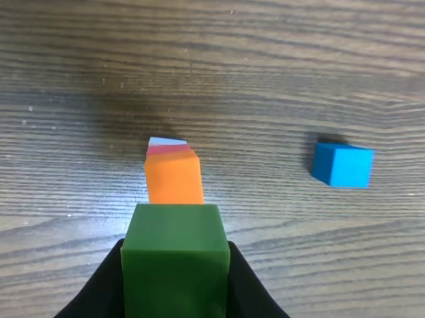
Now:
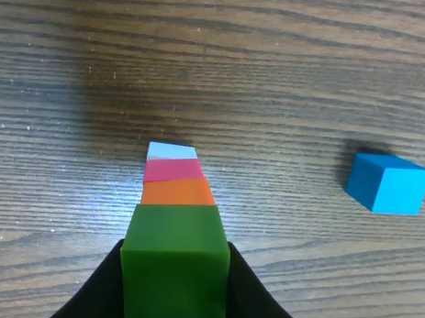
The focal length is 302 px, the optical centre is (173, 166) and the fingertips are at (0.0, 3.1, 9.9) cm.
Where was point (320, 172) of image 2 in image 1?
[290, 160]
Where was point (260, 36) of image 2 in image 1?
[232, 53]
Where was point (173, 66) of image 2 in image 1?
[167, 77]
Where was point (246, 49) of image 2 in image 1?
[223, 63]
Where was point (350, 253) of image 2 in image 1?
[322, 231]
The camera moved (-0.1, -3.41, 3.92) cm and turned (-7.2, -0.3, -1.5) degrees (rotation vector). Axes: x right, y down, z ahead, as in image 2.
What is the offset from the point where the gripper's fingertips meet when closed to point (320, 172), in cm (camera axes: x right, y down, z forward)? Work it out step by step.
In image 1: (290, 160)
Lens distortion: small
Corrected for the turn = (290, 160) rotated by (7.2, 0.3, 1.5) degrees = (294, 125)
Parallax in y = 125 − 172 = -47 px
Pixels from centre = 125 − 166 = -41 px
Depth = (focal length × move down − pixels from centre × move ahead) / parallax = (302 × (-3.41) − (-41) × 3.92) / (-47) = (-1029.82 − (-160.72)) / (-47) = -869.1 / (-47) = 18.5 cm
Right of the camera = (x − centre x) × depth / focal length = (320 − 173) × 18.5 / 302 = 9.0 cm
Down from the camera = (y − centre y) × depth / focal length = (172 − 166) × 18.5 / 302 = 0.4 cm
From the fingertips = (right, down, depth) − fingertips = (9.0, 0.4, 18.5) − (0.0, 3.1, 9.9) = (9.0, -2.7, 8.6) cm
Is that point where the fingertips would close? no
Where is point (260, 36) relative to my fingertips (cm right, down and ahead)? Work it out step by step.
In image 1: (232, 53)
Lens distortion: small
Corrected for the turn = (232, 53) rotated by (7.2, 0.3, 1.5) degrees = (241, 9)
Parallax in y = 9 − 36 = -27 px
Pixels from centre = 9 − 166 = -157 px
Depth = (focal length × move down − pixels from centre × move ahead) / parallax = (302 × (-3.41) − (-157) × 3.92) / (-27) = (-1029.82 − (-615.44)) / (-27) = -414.38 / (-27) = 15.3 cm
Right of the camera = (x − centre x) × depth / focal length = (260 − 173) × 15.3 / 302 = 4.4 cm
Down from the camera = (y − centre y) × depth / focal length = (36 − 166) × 15.3 / 302 = -6.6 cm
From the fingertips = (right, down, depth) − fingertips = (4.4, -6.6, 15.3) − (0.0, 3.1, 9.9) = (4.4, -9.7, 5.4) cm
Is that point where the fingertips would close? no
